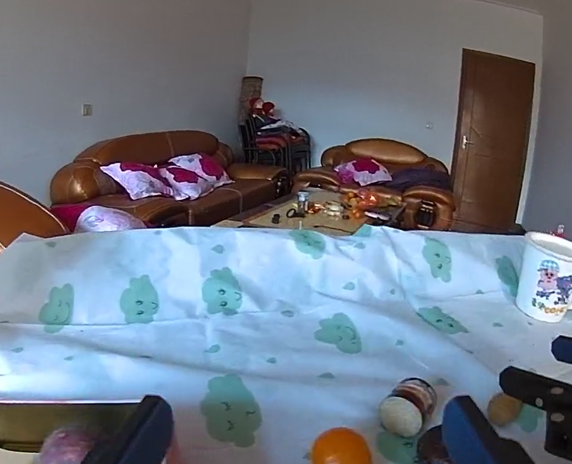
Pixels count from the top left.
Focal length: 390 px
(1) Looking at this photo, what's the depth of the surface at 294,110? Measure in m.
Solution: ~4.58 m
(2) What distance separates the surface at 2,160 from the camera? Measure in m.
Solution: ~1.97 m
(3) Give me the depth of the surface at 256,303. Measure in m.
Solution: ~0.41 m
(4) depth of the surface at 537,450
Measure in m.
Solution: ~0.21 m
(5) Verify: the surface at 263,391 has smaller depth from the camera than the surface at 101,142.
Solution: yes
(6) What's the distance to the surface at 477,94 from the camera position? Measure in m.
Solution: ~3.82 m
